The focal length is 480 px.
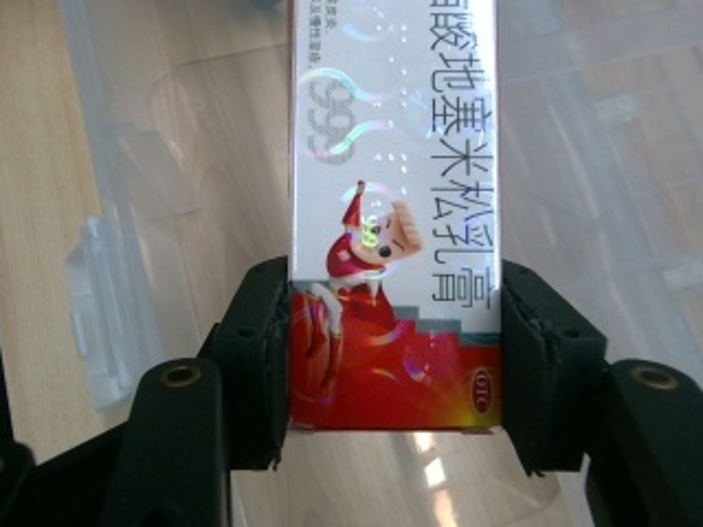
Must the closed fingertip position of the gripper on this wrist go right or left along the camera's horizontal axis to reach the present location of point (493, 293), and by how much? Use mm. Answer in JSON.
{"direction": "right", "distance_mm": 20}

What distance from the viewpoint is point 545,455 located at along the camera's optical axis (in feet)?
0.254

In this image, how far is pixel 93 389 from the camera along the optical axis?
244 mm

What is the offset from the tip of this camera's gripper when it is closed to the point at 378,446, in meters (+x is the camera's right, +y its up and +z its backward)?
(0.008, -0.090, -0.144)

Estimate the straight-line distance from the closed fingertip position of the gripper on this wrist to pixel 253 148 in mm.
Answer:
197

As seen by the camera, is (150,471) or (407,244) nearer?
(150,471)

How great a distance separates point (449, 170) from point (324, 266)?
0.102 ft

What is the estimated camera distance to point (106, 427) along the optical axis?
0.242 metres

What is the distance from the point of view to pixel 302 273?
9.2 cm

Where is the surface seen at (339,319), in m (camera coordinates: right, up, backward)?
(-0.002, -0.011, -0.091)

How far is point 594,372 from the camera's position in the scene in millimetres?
73

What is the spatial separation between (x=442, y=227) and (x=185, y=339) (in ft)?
0.657

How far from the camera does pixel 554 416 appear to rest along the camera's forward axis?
0.247 ft

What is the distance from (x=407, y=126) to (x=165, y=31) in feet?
0.847

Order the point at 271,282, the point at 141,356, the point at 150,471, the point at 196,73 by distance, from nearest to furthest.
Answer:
the point at 150,471, the point at 271,282, the point at 141,356, the point at 196,73

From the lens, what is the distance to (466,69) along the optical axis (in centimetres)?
9.6

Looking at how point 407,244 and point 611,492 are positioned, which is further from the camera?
point 407,244

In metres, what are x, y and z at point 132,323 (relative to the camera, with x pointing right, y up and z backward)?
(-0.117, -0.033, -0.253)

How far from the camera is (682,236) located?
0.995ft

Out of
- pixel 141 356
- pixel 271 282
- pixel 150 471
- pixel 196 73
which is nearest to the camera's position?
pixel 150 471

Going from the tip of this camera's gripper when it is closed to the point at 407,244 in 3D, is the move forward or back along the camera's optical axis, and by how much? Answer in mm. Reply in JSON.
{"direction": "back", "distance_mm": 20}

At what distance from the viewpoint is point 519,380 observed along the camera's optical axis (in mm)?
83

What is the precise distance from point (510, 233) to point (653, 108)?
0.139 metres

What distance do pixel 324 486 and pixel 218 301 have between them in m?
0.113

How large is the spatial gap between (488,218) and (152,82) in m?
0.258

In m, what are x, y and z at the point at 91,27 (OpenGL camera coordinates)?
(-0.157, 0.143, -0.283)

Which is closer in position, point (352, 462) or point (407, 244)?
point (407, 244)
